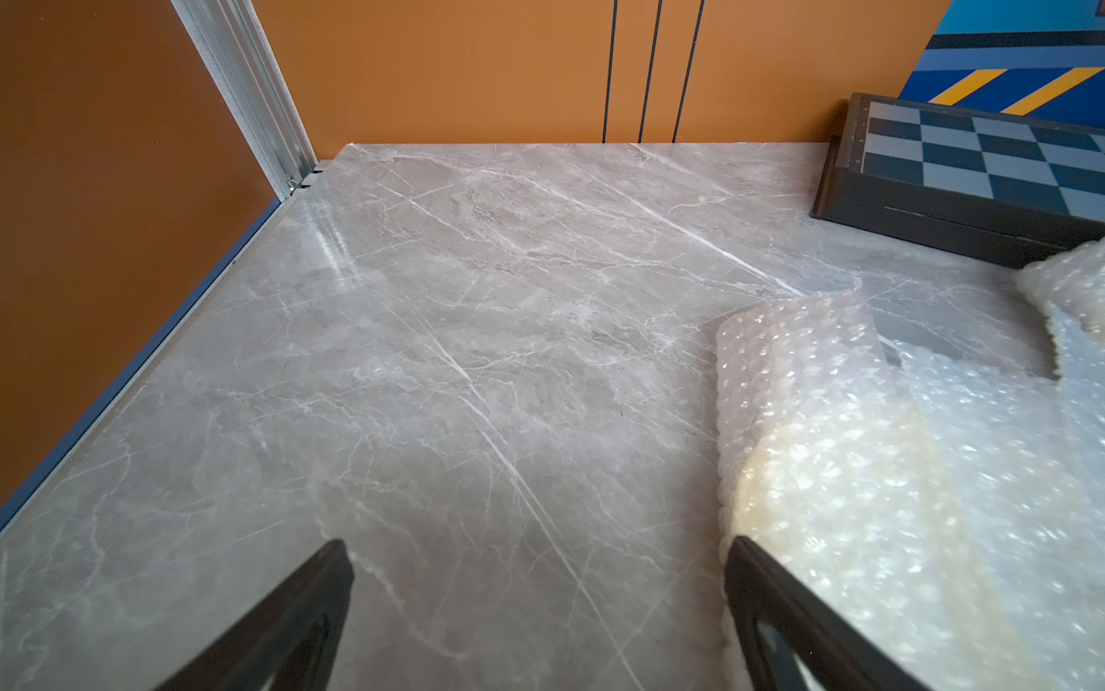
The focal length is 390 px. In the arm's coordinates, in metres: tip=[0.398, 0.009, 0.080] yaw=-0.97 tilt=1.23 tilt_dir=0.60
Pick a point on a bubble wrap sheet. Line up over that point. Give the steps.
Bubble wrap sheet: at (915, 481)
Where the gripper would land: (543, 617)
Error right in the image ~ 0.121 m
Error up in the image ~ 0.025 m
Image right, in the arm's axes = (cos(yaw), sin(yaw)) = (cos(-0.97), sin(-0.97)) = (0.565, -0.825)
Image up, in the arm's axes = (-sin(yaw), cos(yaw)) = (0.825, 0.565)
Move = error right * image right + error up * image up = 0.121 * (0.565, -0.825) + 0.025 * (0.825, 0.565) = (0.089, -0.086) m
Target = tip + move = (0.398, 0.009) + (0.089, -0.086) = (0.487, -0.077) m
Distance to move = sqrt(0.089**2 + (-0.086)**2) = 0.124 m
Lined up already (within 0.02 m)? 0.124 >= 0.02, so no
